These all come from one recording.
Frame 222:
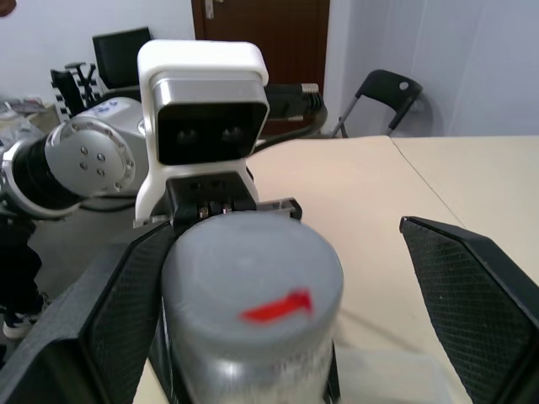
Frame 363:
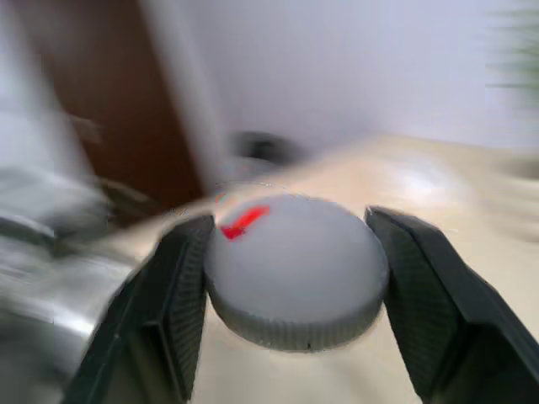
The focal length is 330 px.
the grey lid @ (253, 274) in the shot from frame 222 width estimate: 1.8 inches.
